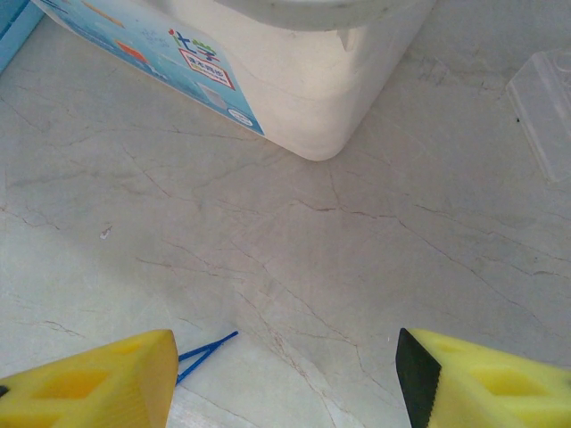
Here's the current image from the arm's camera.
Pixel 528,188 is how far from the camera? 0.227 metres
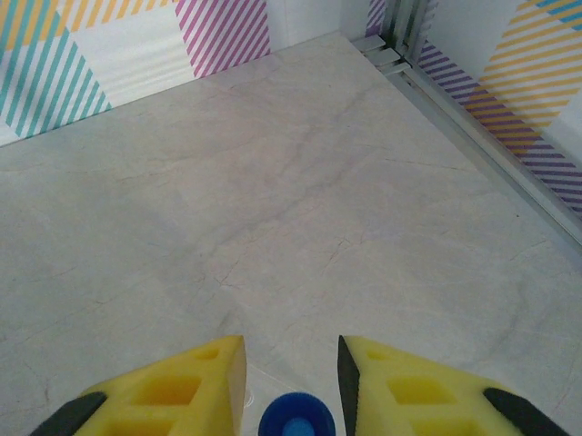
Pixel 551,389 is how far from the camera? 0.220 metres
